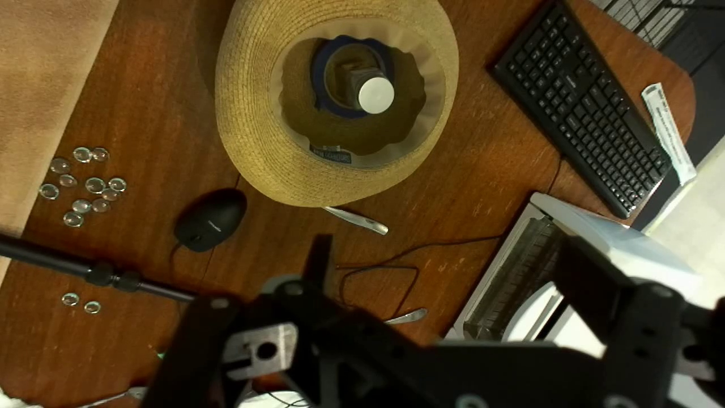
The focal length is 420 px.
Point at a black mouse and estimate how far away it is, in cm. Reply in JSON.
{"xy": [207, 222], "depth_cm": 56.1}
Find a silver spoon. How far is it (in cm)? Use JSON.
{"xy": [416, 315], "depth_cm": 79.0}
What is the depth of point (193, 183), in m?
0.561
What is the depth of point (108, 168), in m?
0.523
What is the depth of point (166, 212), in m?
0.569
